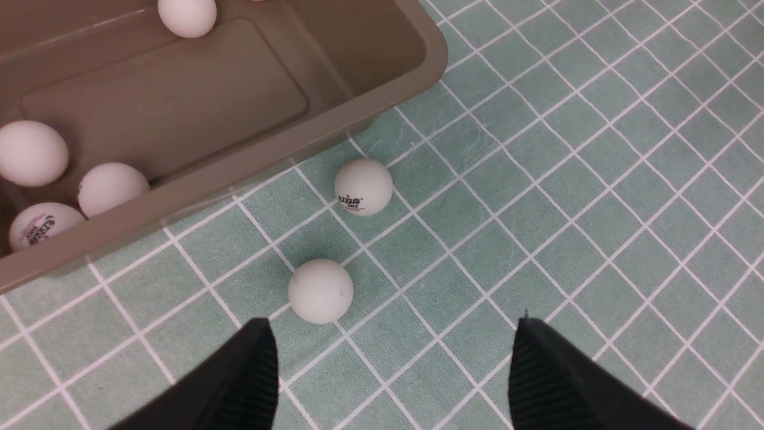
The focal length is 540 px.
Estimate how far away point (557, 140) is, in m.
0.439
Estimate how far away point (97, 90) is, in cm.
37.0
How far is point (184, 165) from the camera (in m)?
0.360
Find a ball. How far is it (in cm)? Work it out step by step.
Position in the image: (319, 291)
Endpoints: (297, 268), (343, 314)
Span in pixels = √((343 − 297)² + (314 − 268)²) = 65 px
Physical span ≈ 3.9 cm
Distance from the camera = focal length × physical span / span in pixels = 540 × 3.9 / 65 = 32.4 cm
